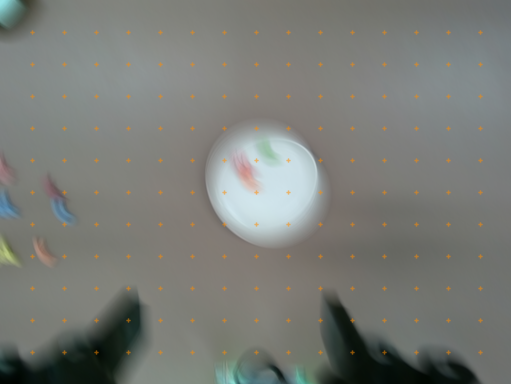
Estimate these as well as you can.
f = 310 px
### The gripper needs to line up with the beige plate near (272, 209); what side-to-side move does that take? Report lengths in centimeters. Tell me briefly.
Probably 4.3 cm to the right.

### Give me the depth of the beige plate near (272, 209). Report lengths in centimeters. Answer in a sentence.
The beige plate near (272, 209) sits about 57.8 cm away.

